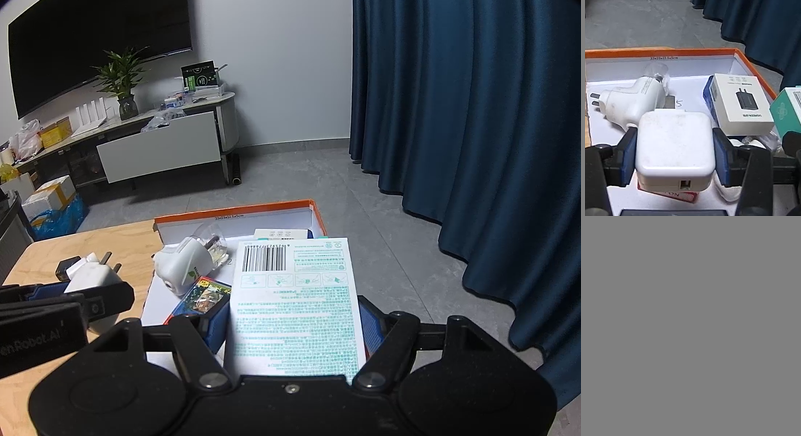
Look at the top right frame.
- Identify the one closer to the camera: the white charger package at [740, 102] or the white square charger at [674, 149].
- the white square charger
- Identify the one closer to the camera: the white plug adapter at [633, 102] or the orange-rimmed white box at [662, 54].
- the white plug adapter
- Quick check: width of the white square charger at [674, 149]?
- 0.04 m
